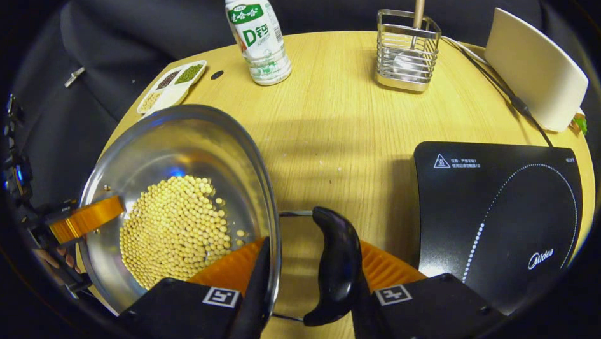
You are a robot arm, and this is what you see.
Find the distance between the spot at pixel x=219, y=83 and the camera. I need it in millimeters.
approximately 324 millimeters
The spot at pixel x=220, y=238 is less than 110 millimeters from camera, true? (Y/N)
N
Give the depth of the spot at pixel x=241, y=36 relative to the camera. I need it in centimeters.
approximately 20 centimeters
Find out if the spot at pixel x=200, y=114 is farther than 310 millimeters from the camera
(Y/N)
N
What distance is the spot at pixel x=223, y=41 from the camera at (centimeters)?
approximately 49 centimeters
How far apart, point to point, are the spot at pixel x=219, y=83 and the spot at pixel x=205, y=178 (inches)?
approximately 9 inches
